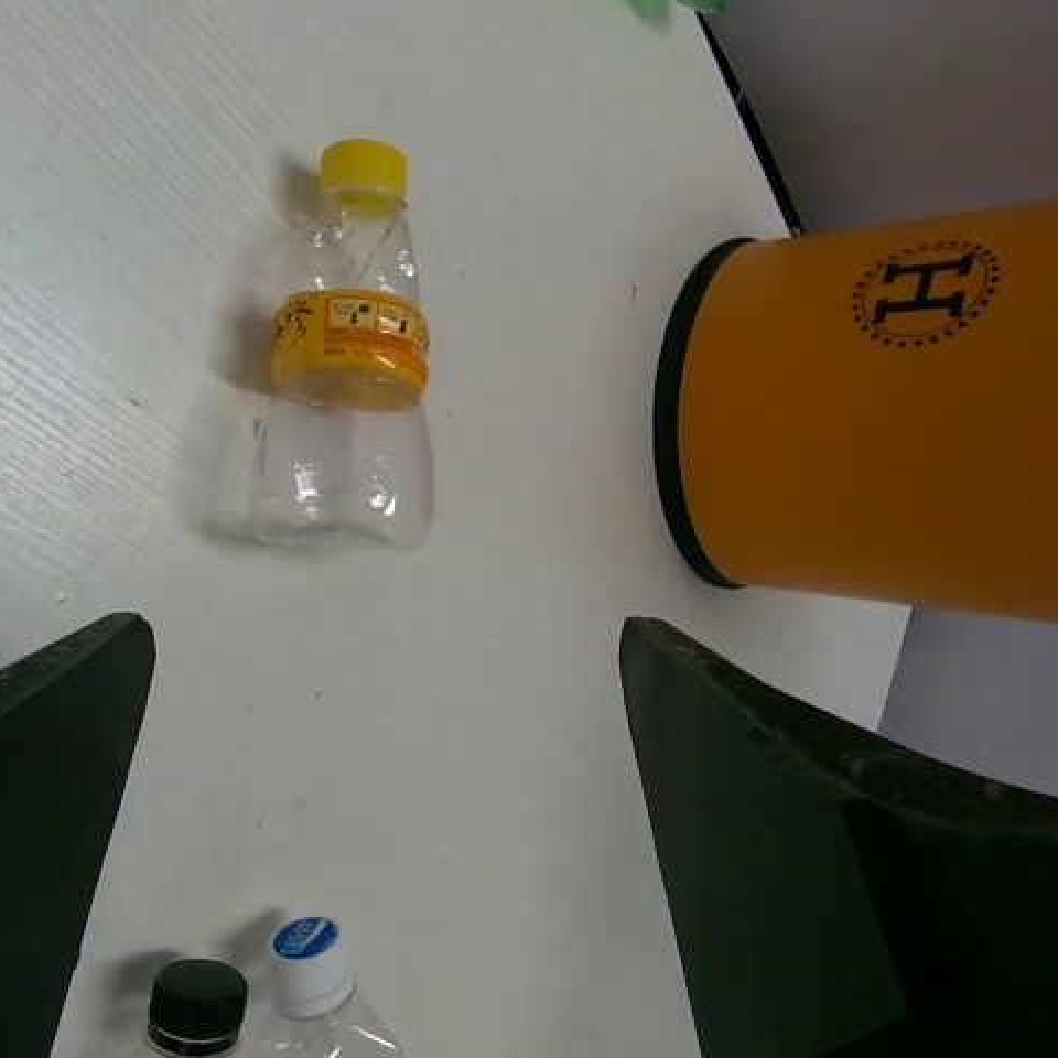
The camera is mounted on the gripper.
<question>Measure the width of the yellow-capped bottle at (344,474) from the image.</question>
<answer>Side to side, the width of the yellow-capped bottle at (344,474) is about 5.3 cm.</answer>
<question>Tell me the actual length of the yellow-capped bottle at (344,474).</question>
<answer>In the real world, the longest dimension of the yellow-capped bottle at (344,474) is about 14.2 cm.</answer>
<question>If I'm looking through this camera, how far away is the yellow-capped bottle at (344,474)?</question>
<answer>From the lens, the yellow-capped bottle at (344,474) is about 29.5 cm away.</answer>
